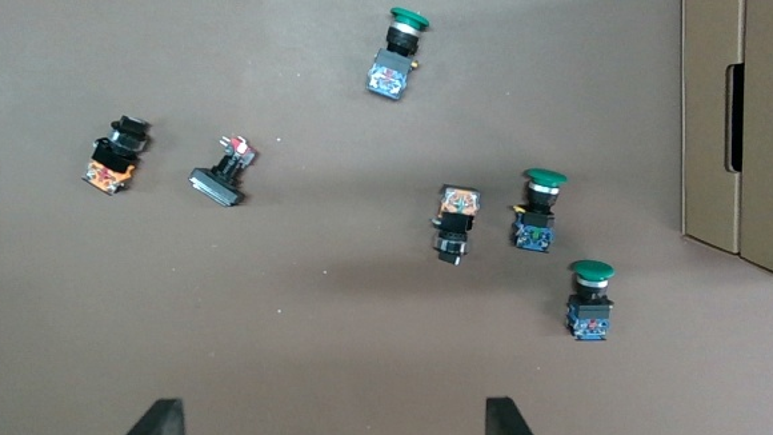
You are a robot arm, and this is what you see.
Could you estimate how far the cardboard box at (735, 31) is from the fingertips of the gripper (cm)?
About 44.8 cm.
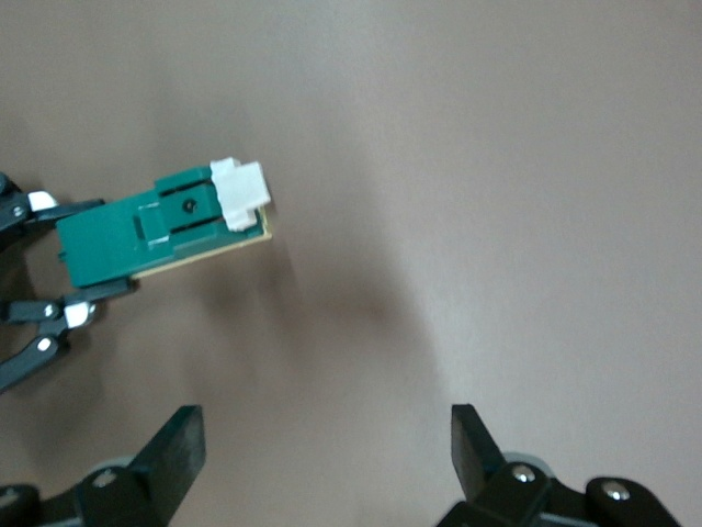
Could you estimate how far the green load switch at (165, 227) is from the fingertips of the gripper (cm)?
About 15.1 cm.
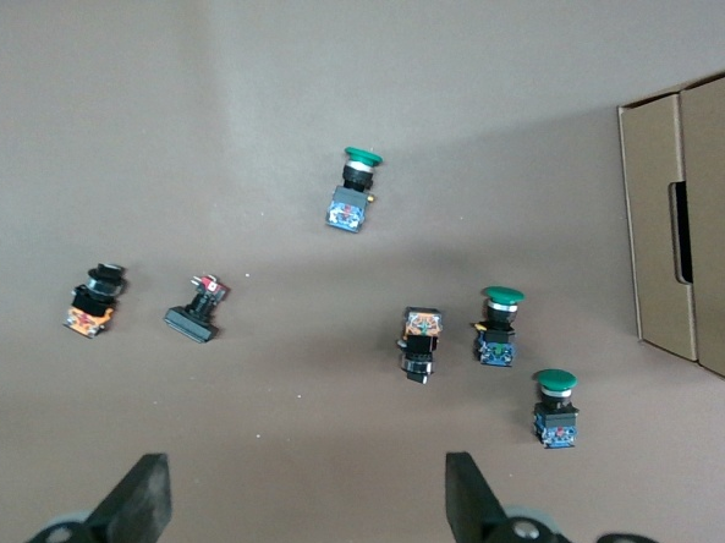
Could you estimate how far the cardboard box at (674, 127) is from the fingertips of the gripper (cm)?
About 41.6 cm.
